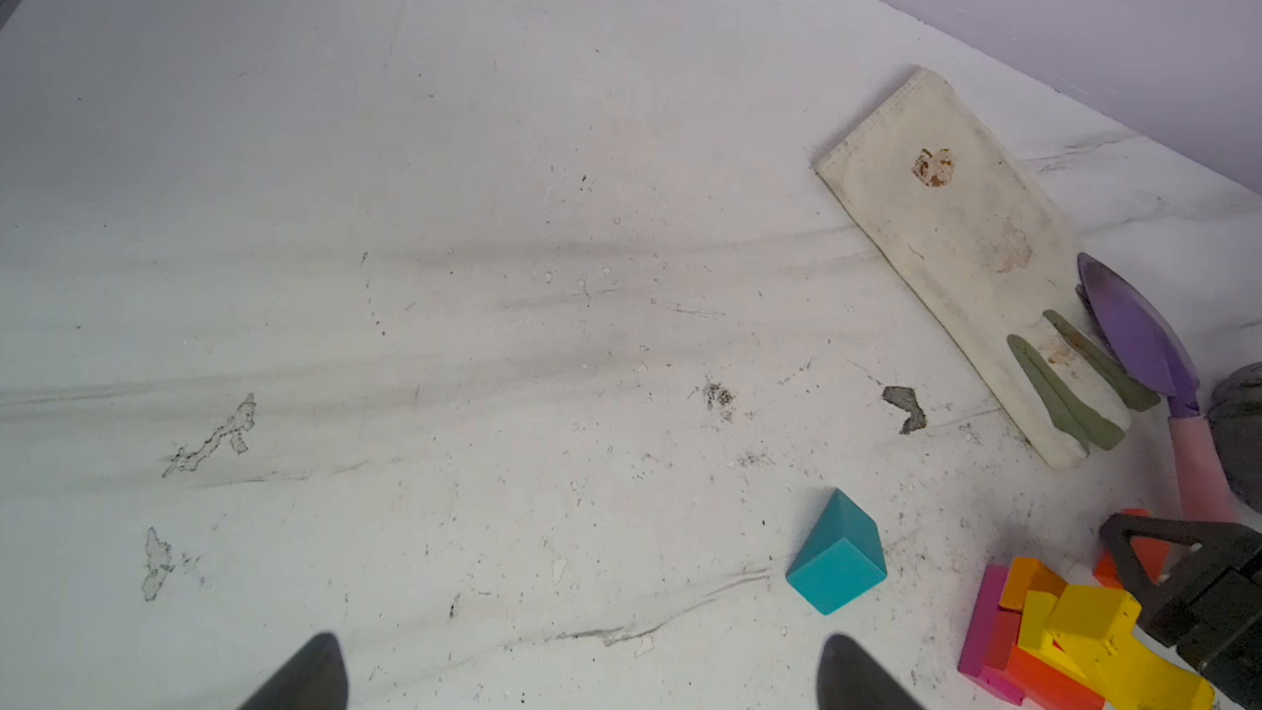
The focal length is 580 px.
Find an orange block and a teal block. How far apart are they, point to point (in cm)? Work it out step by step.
Orange block: at (1031, 576), depth ~ 30.7 cm
Teal block: at (838, 569), depth ~ 29.6 cm
Difference in the image plane ~ 10.8 cm
Depth difference = 30.7 - 29.6 = 1.1 cm
Distance = sqrt(difference in the image plane**2 + depth difference**2) = sqrt(10.8**2 + 1.1**2) = 10.9 cm
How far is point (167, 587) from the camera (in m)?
0.251
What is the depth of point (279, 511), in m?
0.266
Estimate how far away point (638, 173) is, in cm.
34.6
